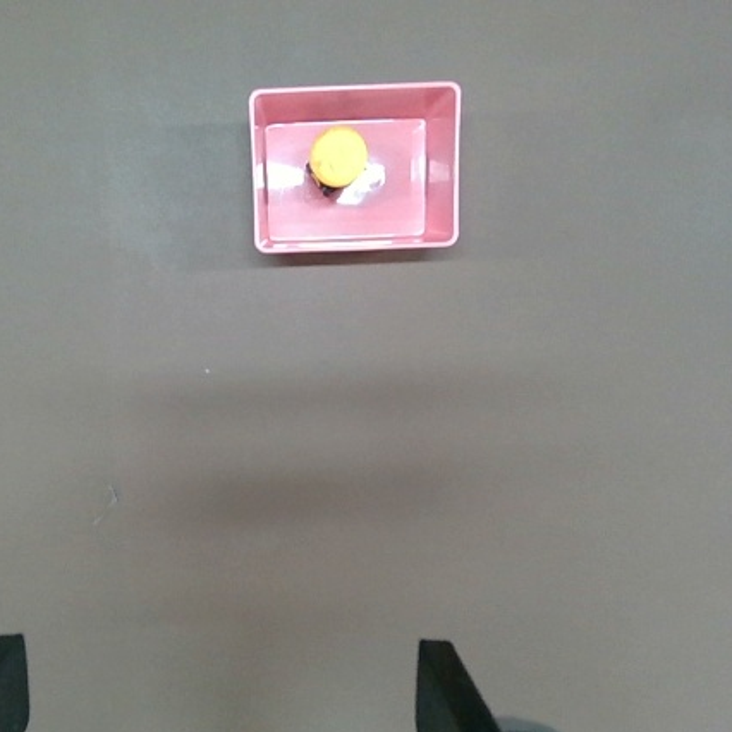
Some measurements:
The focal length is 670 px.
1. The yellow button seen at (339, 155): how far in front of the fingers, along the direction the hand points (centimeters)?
Approx. 30.6 centimeters.
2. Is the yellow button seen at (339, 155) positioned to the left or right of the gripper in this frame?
Right, judging by the image.
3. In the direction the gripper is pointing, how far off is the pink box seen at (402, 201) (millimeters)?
Still 391 millimeters.
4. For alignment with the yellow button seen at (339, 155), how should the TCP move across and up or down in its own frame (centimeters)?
You'd move 5.9 centimeters right and 20.0 centimeters up.
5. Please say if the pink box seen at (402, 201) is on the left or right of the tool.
Hmm, right.
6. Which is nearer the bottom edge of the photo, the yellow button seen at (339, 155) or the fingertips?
The fingertips are closer to the bottom edge than the yellow button seen at (339, 155).
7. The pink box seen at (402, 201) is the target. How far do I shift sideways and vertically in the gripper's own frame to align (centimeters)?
It's 11.9 centimeters right and 18.7 centimeters up.
